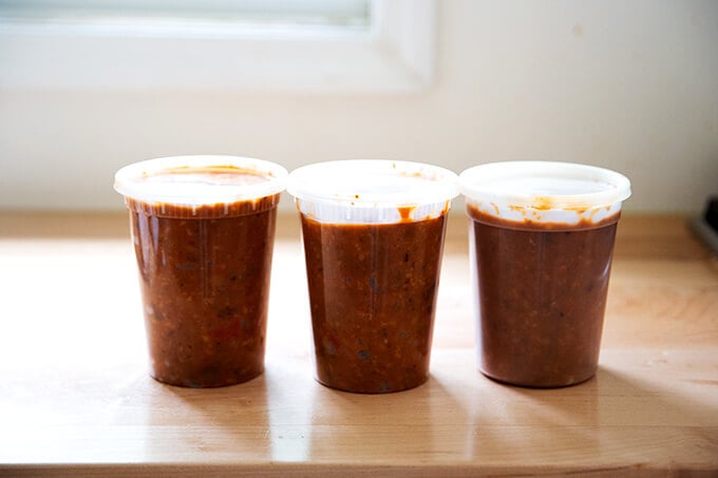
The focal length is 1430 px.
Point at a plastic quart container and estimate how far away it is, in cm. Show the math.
Position in the image: (372, 267)
Edges: (372, 392), (374, 159)
Size in the image = √((374 − 372)² + (392 − 159)²) = 233 px
Physical size ≈ 15.9 cm
Distance = focal length × physical size ÷ size in the image = 1430 × 15.9 ÷ 233 = 97.6 cm
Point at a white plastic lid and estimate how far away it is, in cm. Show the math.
Position in the image: (372, 189)
Edges: (287, 189), (458, 191)
Size in the image = √((458 − 287)² + (191 − 189)²) = 171 px
Physical size ≈ 11.7 cm
Distance = focal length × physical size ÷ size in the image = 1430 × 11.7 ÷ 171 = 97.8 cm
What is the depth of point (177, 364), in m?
1.000
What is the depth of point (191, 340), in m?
0.992
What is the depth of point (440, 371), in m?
1.033
